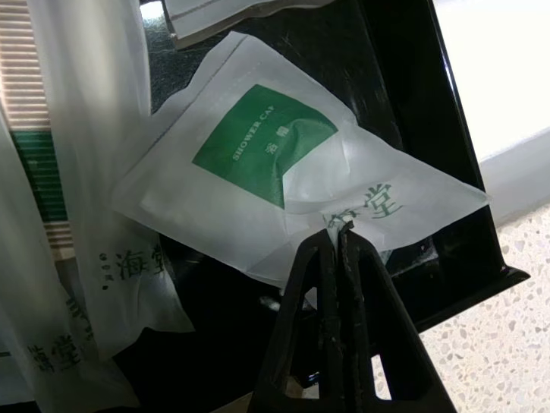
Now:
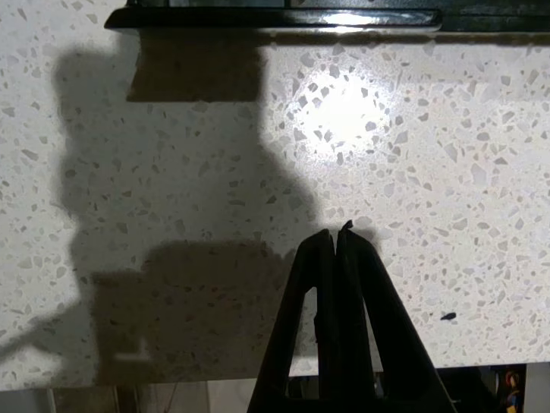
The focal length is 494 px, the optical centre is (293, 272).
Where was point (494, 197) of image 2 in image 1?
out of view
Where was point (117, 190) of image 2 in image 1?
out of view
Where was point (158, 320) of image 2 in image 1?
out of view
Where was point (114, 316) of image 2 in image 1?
out of view
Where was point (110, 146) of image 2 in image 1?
out of view
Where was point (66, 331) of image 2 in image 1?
out of view
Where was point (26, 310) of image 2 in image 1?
out of view
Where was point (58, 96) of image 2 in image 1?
out of view
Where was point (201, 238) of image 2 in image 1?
out of view
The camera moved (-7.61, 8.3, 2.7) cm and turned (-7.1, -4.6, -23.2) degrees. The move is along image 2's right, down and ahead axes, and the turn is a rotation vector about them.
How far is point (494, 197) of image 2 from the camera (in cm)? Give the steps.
Match in image 1: out of view, so can't triangulate
Depth by eye ≈ 19.2 cm
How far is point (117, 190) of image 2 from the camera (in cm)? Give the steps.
Match in image 1: out of view, so can't triangulate
Depth by eye ≈ 18.2 cm
